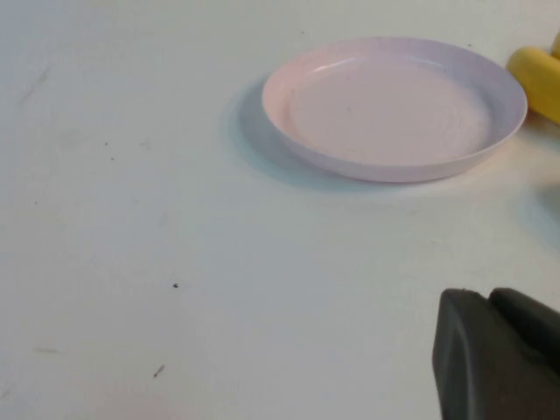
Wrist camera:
Question: Say which is more distant from the camera: point 549,101 or point 486,286. Return JSON.
Answer: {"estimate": "point 549,101"}

Question: Does point 105,115 appear deeper in the image than point 158,241? Return JSON.
Answer: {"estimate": true}

Question: I want to know how far point 96,282 is from point 105,115. [cm] A rough figure will do. Return JSON.
Answer: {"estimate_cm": 18}

Question: Looking at this photo, what's the depth of point 158,271, in cm? A rough figure will do. Return JSON.
Answer: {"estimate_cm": 29}

Question: Say the depth of point 96,282. [cm] A rough figure will do. Return JSON.
Answer: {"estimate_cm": 28}

Question: How far does point 549,101 sit from point 158,241, in cm? A rough figure will do. Return JSON.
Answer: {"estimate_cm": 27}

